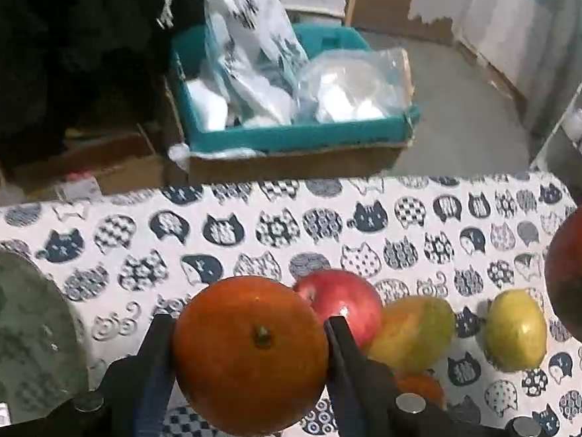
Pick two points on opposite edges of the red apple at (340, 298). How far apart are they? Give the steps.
True size ≈ 6.6 cm
Endpoints: (308, 275), (379, 326)
Size in the image = sqrt((379 - 308)^2 + (326 - 275)^2) = 87 px
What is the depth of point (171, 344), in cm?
10.4
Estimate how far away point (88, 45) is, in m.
0.544
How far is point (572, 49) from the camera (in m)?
1.031
